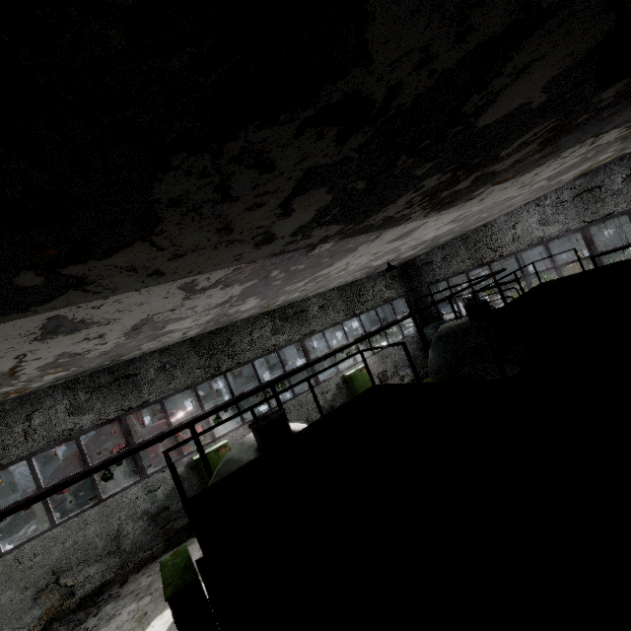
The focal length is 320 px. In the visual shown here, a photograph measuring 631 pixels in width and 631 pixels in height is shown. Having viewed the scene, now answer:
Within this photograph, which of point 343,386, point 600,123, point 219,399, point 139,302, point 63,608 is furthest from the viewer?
point 219,399

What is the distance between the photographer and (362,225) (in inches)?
232

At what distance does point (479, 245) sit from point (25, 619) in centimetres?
2216

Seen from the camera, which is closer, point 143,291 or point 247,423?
point 143,291

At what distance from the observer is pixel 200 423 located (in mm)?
18906

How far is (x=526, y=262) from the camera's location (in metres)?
44.2

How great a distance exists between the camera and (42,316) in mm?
3967

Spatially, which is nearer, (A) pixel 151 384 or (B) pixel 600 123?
(B) pixel 600 123

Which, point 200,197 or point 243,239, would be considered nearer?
point 200,197

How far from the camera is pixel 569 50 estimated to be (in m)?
2.72

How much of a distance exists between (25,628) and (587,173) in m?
23.7

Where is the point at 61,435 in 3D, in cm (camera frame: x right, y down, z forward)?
(-847, 400, 1052)

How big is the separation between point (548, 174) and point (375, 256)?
5267mm

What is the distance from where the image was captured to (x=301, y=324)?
1580 centimetres

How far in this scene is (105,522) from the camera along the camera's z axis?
10.6 meters

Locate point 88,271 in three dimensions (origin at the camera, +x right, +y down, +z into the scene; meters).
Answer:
(-2.31, -0.45, 3.21)

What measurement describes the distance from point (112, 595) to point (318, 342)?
113ft

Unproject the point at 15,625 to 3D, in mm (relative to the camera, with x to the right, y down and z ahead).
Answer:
(-8705, 8991, 9148)

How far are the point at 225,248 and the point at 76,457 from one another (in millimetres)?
19265

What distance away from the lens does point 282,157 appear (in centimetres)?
257

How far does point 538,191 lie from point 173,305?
12.9 meters

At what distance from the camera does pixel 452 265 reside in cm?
1775

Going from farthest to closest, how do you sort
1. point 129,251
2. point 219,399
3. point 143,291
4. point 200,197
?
point 219,399 > point 143,291 > point 129,251 > point 200,197
